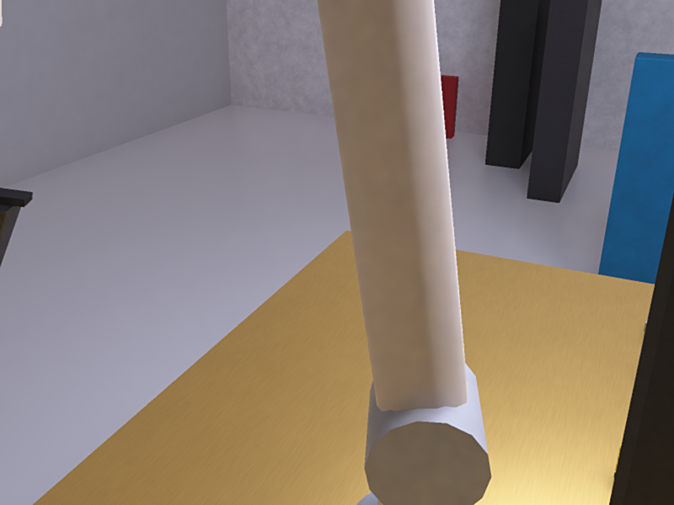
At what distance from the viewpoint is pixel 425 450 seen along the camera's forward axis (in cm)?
49.0

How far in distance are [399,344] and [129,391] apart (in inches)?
60.28

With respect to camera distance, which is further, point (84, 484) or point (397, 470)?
point (84, 484)

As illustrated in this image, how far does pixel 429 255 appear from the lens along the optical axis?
452mm

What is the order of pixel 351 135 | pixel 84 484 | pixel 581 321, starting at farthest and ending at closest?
pixel 581 321
pixel 84 484
pixel 351 135

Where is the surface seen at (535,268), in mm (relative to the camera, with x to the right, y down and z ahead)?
(301, 24, 1105)

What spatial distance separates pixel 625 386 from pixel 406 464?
42.7cm

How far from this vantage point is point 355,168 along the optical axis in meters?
0.438

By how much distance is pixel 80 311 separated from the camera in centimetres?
224.8

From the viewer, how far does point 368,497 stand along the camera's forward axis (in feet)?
1.999

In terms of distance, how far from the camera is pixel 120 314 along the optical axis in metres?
2.235

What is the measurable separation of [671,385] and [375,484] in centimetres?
21.1

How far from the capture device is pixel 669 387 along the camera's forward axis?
1.288 ft

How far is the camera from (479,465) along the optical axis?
0.491m

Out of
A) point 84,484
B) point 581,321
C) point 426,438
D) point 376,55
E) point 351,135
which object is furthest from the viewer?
point 581,321

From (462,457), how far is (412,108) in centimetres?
23.7

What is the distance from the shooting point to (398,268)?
0.452 metres

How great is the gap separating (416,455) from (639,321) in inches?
22.75

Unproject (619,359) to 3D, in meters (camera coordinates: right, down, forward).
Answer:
(0.339, 0.129, 0.871)

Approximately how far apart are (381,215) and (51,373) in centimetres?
172.7

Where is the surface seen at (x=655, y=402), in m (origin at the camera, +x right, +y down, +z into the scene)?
(0.176, 0.083, 0.403)

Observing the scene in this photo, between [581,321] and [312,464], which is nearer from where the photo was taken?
[312,464]
